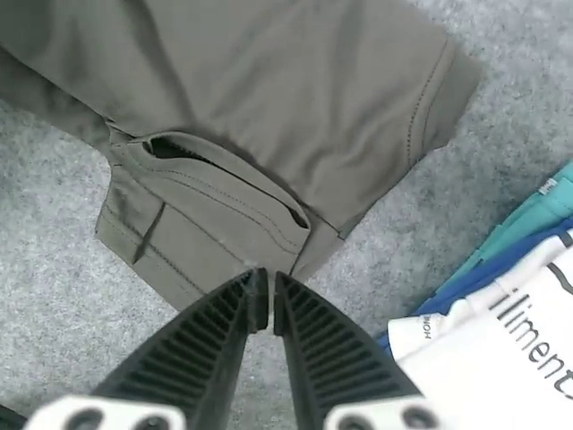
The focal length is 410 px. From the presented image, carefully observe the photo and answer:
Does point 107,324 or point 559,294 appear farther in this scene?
point 107,324

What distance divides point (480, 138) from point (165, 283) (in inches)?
8.27

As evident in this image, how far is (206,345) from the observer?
0.097 meters

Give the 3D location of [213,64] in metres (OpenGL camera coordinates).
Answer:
(-0.039, 0.082, -0.227)

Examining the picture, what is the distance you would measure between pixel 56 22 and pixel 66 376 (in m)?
0.209

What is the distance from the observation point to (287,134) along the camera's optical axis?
0.776 feet

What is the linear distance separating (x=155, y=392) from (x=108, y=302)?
18.8cm

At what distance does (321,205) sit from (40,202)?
0.163 metres

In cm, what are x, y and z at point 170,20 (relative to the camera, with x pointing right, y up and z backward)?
(-6.2, 10.5, -22.3)

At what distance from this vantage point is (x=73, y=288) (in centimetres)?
24.7

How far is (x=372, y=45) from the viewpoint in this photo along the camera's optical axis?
0.230 metres

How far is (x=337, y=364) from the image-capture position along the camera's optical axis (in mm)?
91

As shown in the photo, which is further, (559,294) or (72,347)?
(72,347)

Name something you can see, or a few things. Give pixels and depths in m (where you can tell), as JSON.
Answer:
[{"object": "white shirt", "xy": [511, 349], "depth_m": 0.206}, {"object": "short sleeve", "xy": [439, 81]}]

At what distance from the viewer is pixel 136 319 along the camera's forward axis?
25.2 cm

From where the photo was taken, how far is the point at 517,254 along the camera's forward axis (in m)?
0.219

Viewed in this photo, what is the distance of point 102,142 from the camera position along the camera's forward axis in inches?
9.04

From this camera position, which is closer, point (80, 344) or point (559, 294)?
point (559, 294)
